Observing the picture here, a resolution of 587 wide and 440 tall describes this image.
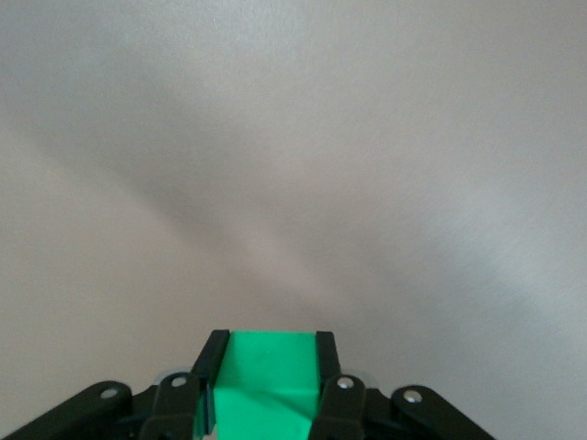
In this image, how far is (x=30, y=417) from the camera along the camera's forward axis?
0.282 meters

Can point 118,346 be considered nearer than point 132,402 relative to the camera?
No

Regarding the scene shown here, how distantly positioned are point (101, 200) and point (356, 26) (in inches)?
7.34

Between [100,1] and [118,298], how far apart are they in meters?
0.183

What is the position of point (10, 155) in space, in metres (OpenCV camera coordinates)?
(-0.179, -0.041, 0.240)

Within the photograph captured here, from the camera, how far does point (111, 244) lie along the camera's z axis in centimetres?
24.9

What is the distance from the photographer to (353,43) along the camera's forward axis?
21.3 cm

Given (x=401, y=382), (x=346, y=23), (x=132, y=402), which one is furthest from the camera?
(x=401, y=382)

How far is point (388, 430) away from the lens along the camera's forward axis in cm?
10.4

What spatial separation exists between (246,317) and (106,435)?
0.521ft

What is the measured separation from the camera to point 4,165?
241 mm

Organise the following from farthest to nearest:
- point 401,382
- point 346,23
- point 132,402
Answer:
1. point 401,382
2. point 346,23
3. point 132,402

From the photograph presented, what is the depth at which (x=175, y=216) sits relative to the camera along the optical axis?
9.58 inches

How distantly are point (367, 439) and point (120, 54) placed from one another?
0.232 meters

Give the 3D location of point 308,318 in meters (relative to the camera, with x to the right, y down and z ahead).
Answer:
(0.010, 0.068, 0.258)

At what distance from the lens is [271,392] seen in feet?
0.395

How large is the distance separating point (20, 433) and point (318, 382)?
3.22 inches

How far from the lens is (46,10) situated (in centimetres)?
22.0

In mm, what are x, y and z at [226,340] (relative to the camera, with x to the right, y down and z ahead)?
(-27, 48, 151)

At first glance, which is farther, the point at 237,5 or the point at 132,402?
the point at 237,5

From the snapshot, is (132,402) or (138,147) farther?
(138,147)

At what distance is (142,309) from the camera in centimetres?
26.0

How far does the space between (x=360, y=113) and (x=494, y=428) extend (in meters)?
0.232
